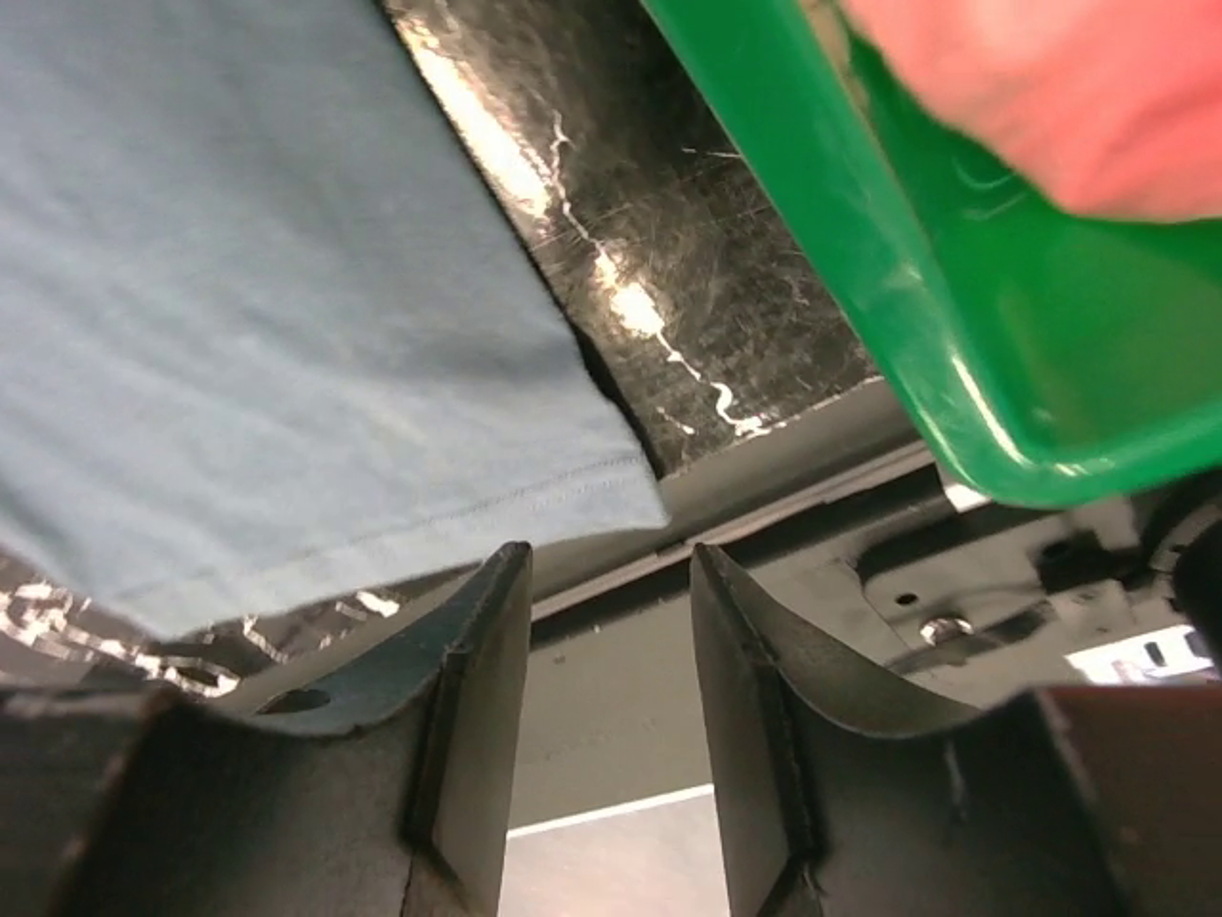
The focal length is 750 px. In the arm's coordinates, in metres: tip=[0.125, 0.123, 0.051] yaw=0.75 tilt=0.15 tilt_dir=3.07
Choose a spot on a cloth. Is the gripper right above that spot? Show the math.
Cloth: at (294, 383)
Where the gripper would land: (630, 415)
Offset right in the picture ≈ -0.082 m
Offset up in the picture ≈ 0.007 m
Picture right, in the arm's axes = (cos(yaw), sin(yaw)) = (cos(0.75), sin(0.75)) = (0.732, 0.682)
Picture up, in the arm's axes = (-sin(yaw), cos(yaw)) = (-0.682, 0.732)
Move = offset right * picture right + offset up * picture up = -0.082 * (0.732, 0.682) + 0.007 * (-0.682, 0.732) = (-0.065, -0.051) m
New position = tip + move = (0.125, 0.123) + (-0.065, -0.051) = (0.060, 0.072) m
Distance to move = sqrt((-0.065)^2 + (-0.051)^2) = 0.083 m
Lined up (within 0.02 m)? 0.083 >= 0.02, so no
